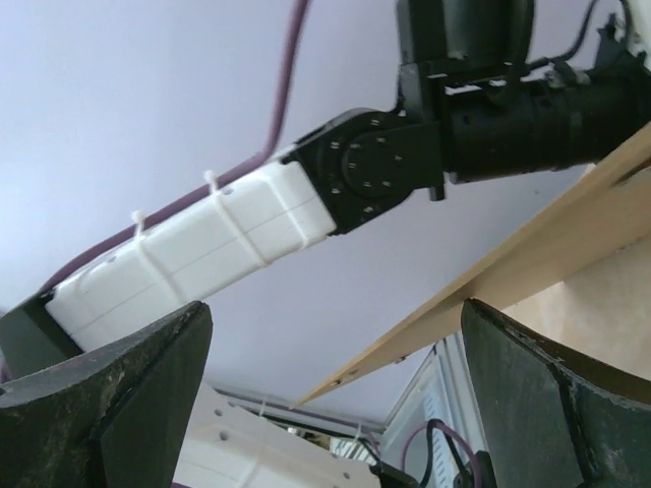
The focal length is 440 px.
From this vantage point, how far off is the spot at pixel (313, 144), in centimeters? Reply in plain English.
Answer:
Measured from the camera, the spot at pixel (313, 144) is 24.7 centimeters away.
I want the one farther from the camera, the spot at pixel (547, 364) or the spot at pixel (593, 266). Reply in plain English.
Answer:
Of the spot at pixel (547, 364) and the spot at pixel (593, 266), the one sitting further away is the spot at pixel (593, 266).
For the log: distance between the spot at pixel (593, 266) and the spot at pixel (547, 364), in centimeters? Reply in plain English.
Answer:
The real-world distance between the spot at pixel (593, 266) and the spot at pixel (547, 364) is approximately 37.0 centimeters.
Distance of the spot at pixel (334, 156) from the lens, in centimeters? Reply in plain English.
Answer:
The distance from the camera to the spot at pixel (334, 156) comes out to 24.6 centimeters.
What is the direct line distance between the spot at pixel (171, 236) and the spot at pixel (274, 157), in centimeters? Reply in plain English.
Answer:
The distance separating the spot at pixel (171, 236) and the spot at pixel (274, 157) is roughly 7.7 centimeters.
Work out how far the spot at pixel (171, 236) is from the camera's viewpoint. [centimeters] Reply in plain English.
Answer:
The spot at pixel (171, 236) has a depth from the camera of 26.7 centimeters.
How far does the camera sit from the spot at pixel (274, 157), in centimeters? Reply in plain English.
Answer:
The spot at pixel (274, 157) has a depth from the camera of 26.0 centimeters.
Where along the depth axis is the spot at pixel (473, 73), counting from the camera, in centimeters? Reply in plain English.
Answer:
The distance between the lens and the spot at pixel (473, 73) is 24.0 centimeters.
